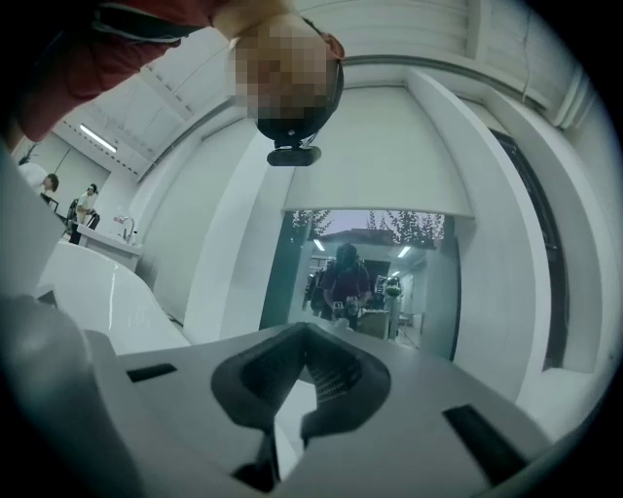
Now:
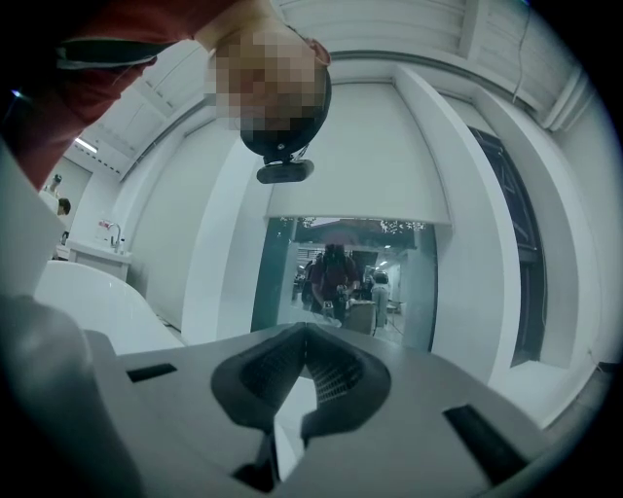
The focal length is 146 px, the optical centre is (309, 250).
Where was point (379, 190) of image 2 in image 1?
[397, 184]
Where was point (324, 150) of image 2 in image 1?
[339, 148]
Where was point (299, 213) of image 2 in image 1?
[315, 207]
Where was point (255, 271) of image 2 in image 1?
[267, 267]
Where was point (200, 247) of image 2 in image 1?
[210, 238]
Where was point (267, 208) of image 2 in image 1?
[282, 203]
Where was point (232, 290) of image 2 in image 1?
[241, 283]
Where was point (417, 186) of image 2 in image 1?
[435, 180]
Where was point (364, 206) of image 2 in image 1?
[383, 200]
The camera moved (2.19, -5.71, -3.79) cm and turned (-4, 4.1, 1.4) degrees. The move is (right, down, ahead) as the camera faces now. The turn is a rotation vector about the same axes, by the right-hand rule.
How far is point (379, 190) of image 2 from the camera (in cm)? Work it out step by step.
Same point in image 1: (397, 184)
Lens distortion: too large to triangulate
Depth ~ 53.2 cm
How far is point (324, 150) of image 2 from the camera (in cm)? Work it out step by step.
Same point in image 1: (339, 148)
Lens distortion: too large to triangulate
Depth ~ 65.3 cm
